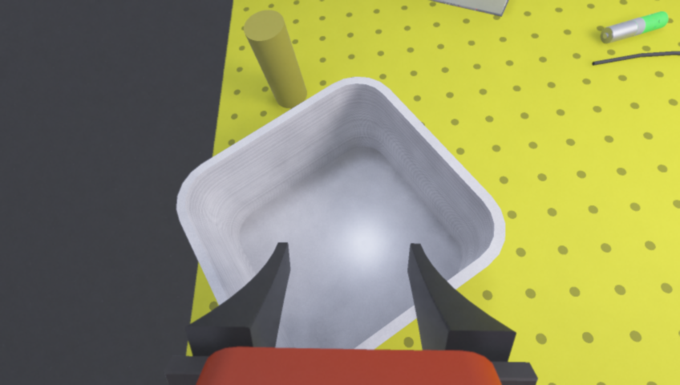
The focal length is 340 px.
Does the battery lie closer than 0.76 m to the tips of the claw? yep
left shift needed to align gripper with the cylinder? yep
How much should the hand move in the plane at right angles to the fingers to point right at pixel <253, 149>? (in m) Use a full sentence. For a straight-on approach to pixel <253, 149>, shift the end effector 0.062 m left and 0.026 m up.
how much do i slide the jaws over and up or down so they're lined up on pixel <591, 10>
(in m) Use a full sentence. The lateral and vertical move bringing the gripper in line with pixel <591, 10> is 0.230 m right and 0.113 m up.
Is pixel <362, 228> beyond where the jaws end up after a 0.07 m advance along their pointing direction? yep
